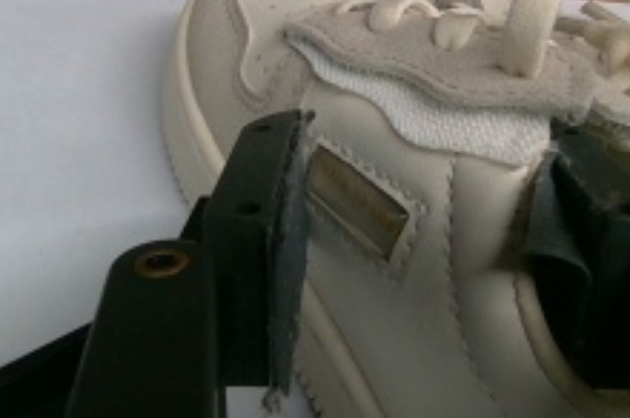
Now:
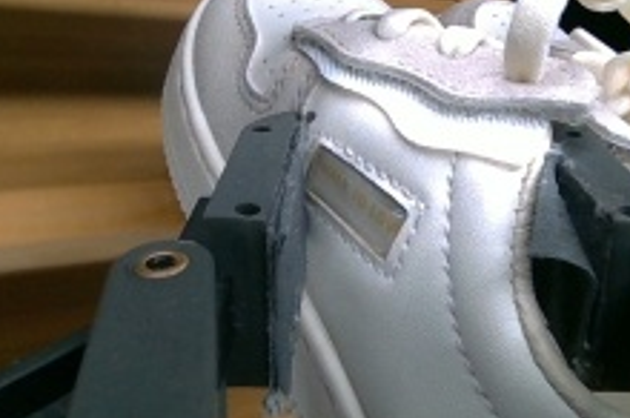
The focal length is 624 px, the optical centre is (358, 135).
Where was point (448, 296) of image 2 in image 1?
moved
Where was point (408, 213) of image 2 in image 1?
moved
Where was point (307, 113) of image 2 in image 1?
moved
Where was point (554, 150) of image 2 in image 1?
moved
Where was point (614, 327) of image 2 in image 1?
on the gripper
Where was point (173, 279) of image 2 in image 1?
on the gripper
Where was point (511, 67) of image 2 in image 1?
moved
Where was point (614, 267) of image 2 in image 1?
on the gripper
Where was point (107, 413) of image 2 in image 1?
on the gripper
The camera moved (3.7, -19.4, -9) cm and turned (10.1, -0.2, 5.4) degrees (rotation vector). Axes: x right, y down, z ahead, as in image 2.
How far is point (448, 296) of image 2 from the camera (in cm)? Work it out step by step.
Same point in image 1: it moved, so can't triangulate
Depth ≈ 8.5 cm
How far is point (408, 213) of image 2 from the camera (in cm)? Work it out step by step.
Same point in image 1: it moved, so can't triangulate
Depth ≈ 8.8 cm
